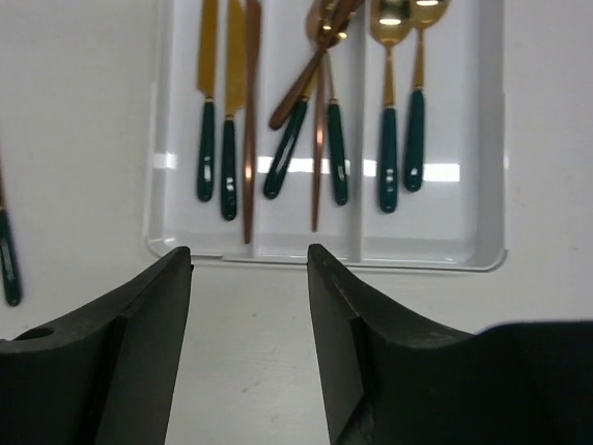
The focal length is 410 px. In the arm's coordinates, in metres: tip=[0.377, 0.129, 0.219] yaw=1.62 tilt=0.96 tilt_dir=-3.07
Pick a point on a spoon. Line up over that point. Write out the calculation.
Spoon: pixel (391, 24)
Spot straight below the gripper: (264, 244)
Error right in the picture ≈ 0.106 m
Error up in the picture ≈ 0.178 m
Picture right, in the arm's axes = (cos(yaw), sin(yaw)) = (cos(1.62), sin(1.62)) = (-0.049, 0.999)
Picture up, in the arm's axes = (-sin(yaw), cos(yaw)) = (-0.999, -0.049)
Move = error right * picture right + error up * picture up = 0.106 * (-0.049, 0.999) + 0.178 * (-0.999, -0.049) = (-0.183, 0.097) m
Target = tip + move = (0.377, 0.129) + (-0.183, 0.097) = (0.194, 0.226) m
Length of the move = sqrt((-0.183)^2 + 0.097^2) = 0.207 m
Lined up already (within 0.02 m)? 0.207 >= 0.02, so no
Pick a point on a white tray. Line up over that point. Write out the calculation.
White tray: pixel (446, 226)
Spot straight below the gripper: (264, 244)
Error right in the picture ≈ 0.148 m
Error up in the picture ≈ 0.013 m
Picture right, in the arm's axes = (cos(yaw), sin(yaw)) = (cos(1.62), sin(1.62)) = (-0.049, 0.999)
Picture up, in the arm's axes = (-sin(yaw), cos(yaw)) = (-0.999, -0.049)
Move = error right * picture right + error up * picture up = 0.148 * (-0.049, 0.999) + 0.013 * (-0.999, -0.049) = (-0.020, 0.147) m
Target = tip + move = (0.377, 0.129) + (-0.020, 0.147) = (0.357, 0.276) m
Length of the move = sqrt((-0.020)^2 + 0.147^2) = 0.148 m
Lined up already (within 0.02 m)? 0.148 >= 0.02, so no
